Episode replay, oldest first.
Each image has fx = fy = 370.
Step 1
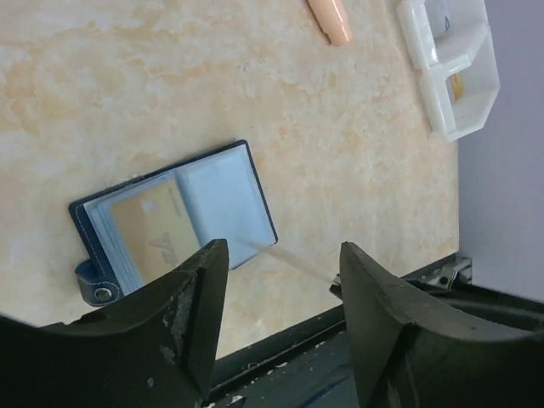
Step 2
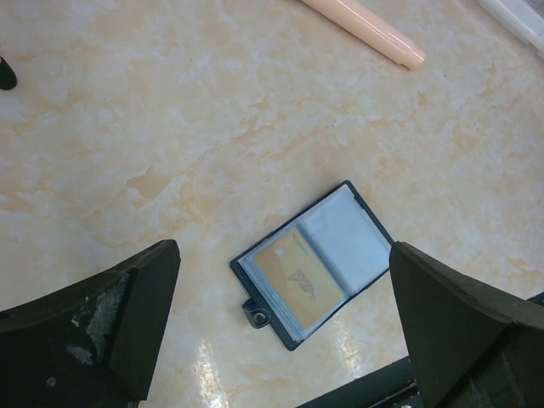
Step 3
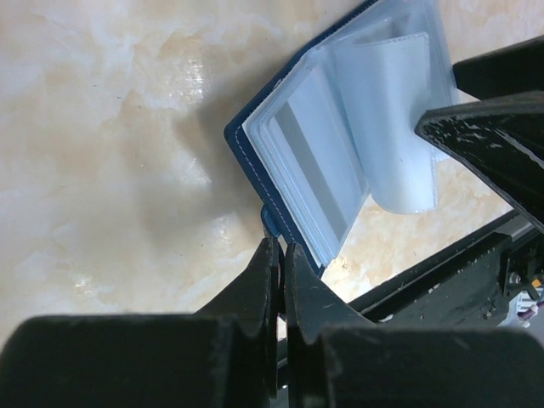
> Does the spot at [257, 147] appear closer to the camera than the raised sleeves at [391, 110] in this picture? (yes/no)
yes
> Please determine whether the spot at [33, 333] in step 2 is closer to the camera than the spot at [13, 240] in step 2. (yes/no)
yes
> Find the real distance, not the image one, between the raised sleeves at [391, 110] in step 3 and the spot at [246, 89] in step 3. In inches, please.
~2.9 inches
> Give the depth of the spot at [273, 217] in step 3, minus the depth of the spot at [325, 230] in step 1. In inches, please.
-10.4 inches
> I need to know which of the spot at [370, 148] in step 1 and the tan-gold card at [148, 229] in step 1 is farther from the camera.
the spot at [370, 148] in step 1
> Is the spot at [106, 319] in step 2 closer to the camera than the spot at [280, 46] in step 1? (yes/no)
yes
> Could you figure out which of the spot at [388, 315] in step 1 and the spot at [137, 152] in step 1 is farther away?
the spot at [137, 152] in step 1
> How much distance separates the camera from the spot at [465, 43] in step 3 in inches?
~10.6 inches
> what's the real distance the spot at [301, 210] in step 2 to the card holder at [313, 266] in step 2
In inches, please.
~2.4 inches
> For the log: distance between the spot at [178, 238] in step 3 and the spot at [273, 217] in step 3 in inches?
~1.9 inches
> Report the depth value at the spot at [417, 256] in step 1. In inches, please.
~24.2 inches
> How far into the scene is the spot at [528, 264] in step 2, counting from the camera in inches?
~17.6 inches
